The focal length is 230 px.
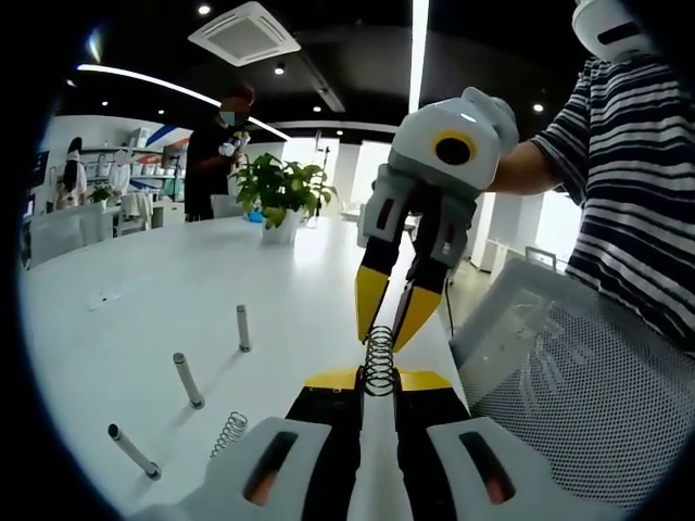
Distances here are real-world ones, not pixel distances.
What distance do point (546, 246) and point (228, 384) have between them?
4.35m

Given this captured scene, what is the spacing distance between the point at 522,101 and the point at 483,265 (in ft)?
10.58

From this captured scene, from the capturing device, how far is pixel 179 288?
0.32m

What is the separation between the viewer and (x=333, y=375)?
91 mm

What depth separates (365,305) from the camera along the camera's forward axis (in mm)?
138

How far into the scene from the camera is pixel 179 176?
9.200 ft

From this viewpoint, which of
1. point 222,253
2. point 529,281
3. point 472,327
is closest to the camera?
point 529,281

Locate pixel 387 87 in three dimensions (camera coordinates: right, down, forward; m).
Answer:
(0.339, -2.821, 2.851)

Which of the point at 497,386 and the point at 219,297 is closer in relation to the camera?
the point at 497,386

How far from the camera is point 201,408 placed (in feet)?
0.44

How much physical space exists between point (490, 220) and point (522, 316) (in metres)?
4.78

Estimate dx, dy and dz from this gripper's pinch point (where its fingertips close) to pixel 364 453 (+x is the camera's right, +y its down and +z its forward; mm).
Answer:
(-5, 96, 25)

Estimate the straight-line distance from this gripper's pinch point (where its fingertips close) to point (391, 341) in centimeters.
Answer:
2.8

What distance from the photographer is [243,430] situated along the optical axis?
0.437ft

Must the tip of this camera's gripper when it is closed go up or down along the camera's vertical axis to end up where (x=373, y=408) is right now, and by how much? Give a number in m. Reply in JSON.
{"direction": "down", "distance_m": 0.083}

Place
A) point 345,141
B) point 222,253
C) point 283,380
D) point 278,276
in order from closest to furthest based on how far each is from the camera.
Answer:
point 283,380, point 278,276, point 222,253, point 345,141

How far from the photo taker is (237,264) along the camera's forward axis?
505 mm

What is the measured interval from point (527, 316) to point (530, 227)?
4.36 metres

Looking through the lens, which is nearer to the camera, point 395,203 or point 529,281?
point 395,203

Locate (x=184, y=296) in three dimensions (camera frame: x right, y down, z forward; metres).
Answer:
(-0.315, 0.056, 0.302)

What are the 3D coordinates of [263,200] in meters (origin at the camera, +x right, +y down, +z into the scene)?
(-0.362, -0.226, 0.733)

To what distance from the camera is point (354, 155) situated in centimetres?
456.9

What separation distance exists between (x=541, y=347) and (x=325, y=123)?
5.12 metres

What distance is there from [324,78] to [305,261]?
3.55 metres

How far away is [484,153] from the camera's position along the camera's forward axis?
0.12 m

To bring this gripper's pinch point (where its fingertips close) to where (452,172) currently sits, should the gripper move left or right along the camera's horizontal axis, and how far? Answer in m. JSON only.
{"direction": "right", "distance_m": 0.053}

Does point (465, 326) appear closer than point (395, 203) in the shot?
No
